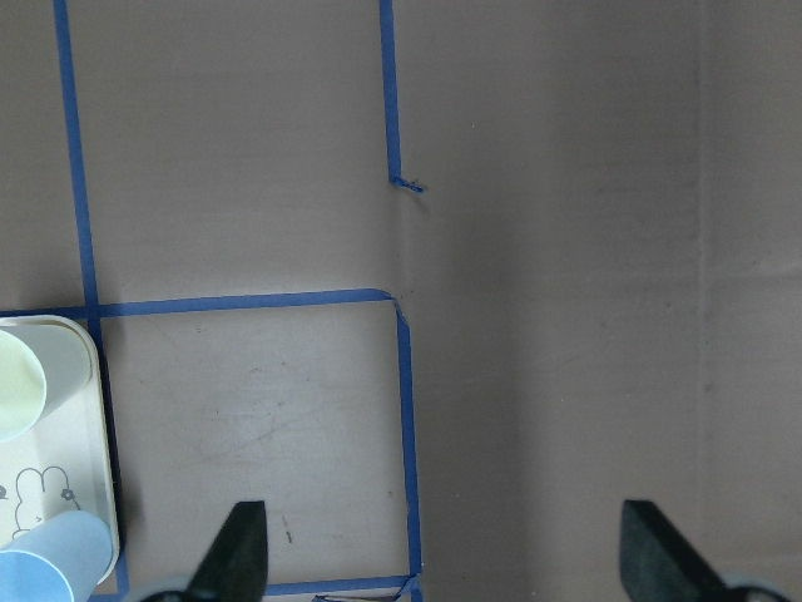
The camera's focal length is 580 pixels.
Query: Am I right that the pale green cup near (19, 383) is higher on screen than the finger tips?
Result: yes
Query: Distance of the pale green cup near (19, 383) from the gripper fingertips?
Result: roughly 431 mm
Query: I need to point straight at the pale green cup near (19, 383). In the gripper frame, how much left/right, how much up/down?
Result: 317 mm to the left and 38 mm down
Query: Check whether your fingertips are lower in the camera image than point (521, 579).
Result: no
